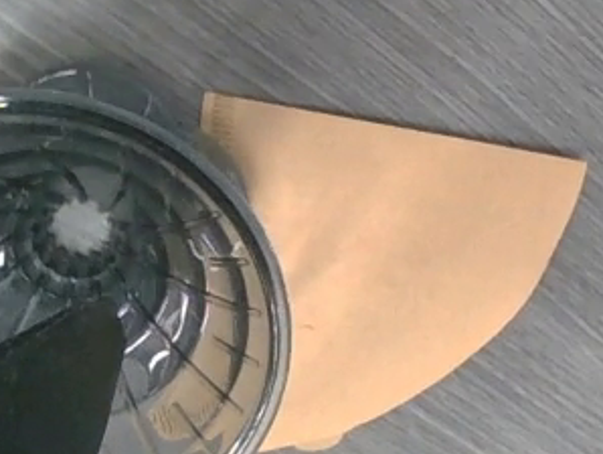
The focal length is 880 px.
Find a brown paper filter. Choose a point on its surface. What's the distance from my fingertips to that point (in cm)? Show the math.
Where the fingertips would meet: pixel (363, 326), depth: about 14.9 cm
Brown paper filter: pixel (415, 217), depth: about 27.4 cm
Ahead = object depth - fingertip depth = 27.4 - 14.9 = 12.5 cm
Right of the fingertips: about 1.4 cm
Down from the fingertips: about -2.0 cm
Distance = sqrt(ahead^2 + right^2 + down^2) = sqrt(12.5^2 + 1.4^2 + (-2.0)^2) = 12.7 cm
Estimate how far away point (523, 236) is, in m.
0.28
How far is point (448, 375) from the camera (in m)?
0.30
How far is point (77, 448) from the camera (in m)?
0.13
